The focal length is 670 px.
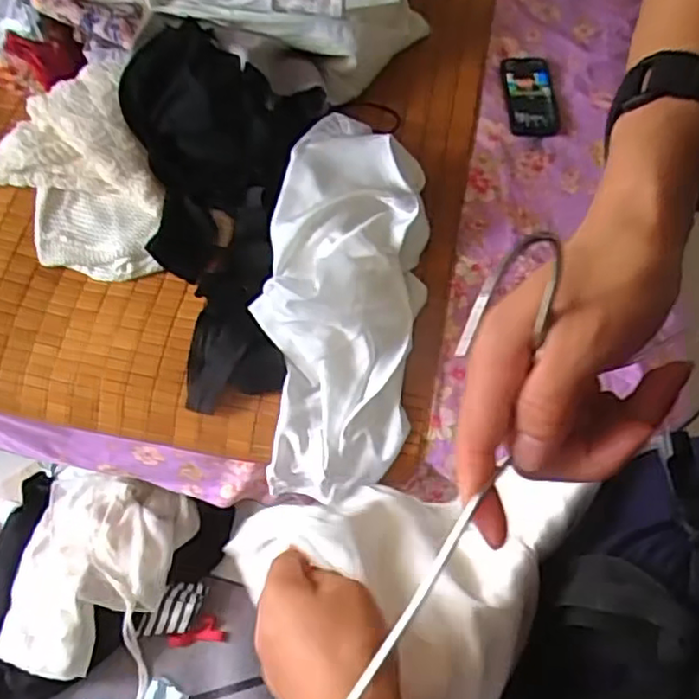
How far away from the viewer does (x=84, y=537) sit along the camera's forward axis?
1.14 m

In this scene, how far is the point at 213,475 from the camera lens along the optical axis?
1.07m

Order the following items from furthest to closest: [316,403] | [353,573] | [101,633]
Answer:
[101,633] → [316,403] → [353,573]

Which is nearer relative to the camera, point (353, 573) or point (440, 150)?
point (353, 573)

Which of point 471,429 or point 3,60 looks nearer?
point 471,429

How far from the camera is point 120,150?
997 millimetres

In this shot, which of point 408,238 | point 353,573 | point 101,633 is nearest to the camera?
point 353,573

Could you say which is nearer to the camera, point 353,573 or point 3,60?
point 353,573

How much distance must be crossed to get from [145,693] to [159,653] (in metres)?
0.07

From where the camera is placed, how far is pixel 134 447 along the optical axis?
102.8cm

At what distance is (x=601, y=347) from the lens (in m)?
0.23

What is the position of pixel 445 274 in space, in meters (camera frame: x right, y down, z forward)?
(0.141, -0.110, 1.024)

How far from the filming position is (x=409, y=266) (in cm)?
99.4

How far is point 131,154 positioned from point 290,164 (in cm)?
23.7

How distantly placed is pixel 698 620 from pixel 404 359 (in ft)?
2.19

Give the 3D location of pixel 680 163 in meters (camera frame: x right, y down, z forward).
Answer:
(0.121, -0.068, 0.260)

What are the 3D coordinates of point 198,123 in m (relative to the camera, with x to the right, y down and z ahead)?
(-0.225, -0.335, 1.005)

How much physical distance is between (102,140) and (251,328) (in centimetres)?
36.4

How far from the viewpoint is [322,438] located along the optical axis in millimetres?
920

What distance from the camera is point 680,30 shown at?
12.77 inches

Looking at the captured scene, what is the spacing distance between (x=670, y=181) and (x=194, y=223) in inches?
33.25

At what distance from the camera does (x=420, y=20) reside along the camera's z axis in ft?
3.91

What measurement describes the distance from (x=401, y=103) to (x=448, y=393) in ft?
1.80
